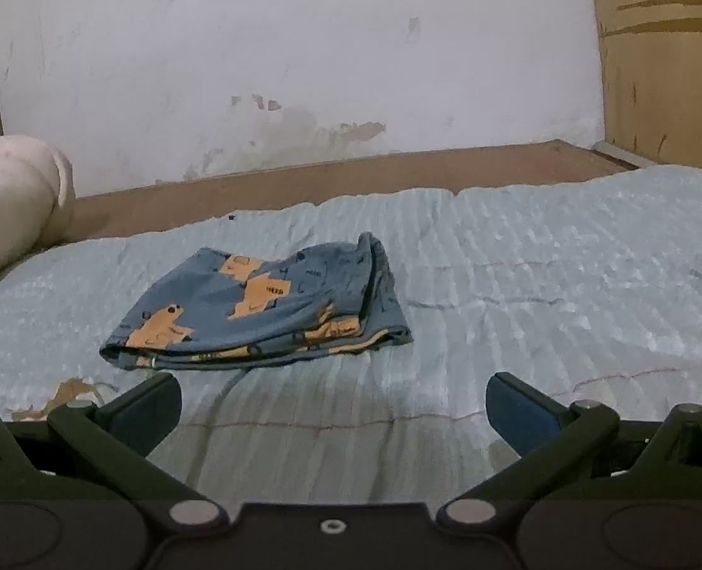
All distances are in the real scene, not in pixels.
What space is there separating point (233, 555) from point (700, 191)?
0.700 m

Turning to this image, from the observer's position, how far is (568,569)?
0.043 meters

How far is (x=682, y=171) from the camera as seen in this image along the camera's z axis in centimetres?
58.4

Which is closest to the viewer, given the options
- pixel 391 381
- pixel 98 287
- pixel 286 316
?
pixel 391 381

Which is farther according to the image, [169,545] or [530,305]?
[530,305]

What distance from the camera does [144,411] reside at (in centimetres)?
11.1

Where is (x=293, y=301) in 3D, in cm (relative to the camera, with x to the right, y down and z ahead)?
(-4.4, 1.3, 35.9)

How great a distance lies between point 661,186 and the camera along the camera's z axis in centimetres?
55.6

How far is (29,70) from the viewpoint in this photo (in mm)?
1363

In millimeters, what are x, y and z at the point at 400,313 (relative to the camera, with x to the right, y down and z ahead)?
(35, 21, 337)

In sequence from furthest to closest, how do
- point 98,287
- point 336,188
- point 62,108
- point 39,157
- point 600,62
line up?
1. point 62,108
2. point 600,62
3. point 336,188
4. point 39,157
5. point 98,287

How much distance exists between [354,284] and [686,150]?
989 millimetres

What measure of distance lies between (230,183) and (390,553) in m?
1.342

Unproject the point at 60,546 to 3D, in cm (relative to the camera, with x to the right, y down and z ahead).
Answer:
(-3.5, 3.3, 4.3)

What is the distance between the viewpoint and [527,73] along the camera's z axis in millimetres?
1290

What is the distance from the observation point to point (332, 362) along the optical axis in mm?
318

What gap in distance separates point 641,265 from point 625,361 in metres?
0.172

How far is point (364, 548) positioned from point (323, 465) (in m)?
0.190

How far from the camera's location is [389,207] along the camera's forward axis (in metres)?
0.606

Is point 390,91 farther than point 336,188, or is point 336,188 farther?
point 390,91

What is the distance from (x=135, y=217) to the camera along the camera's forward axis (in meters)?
1.108

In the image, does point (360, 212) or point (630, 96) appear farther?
point (630, 96)

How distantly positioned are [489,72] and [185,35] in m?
0.979
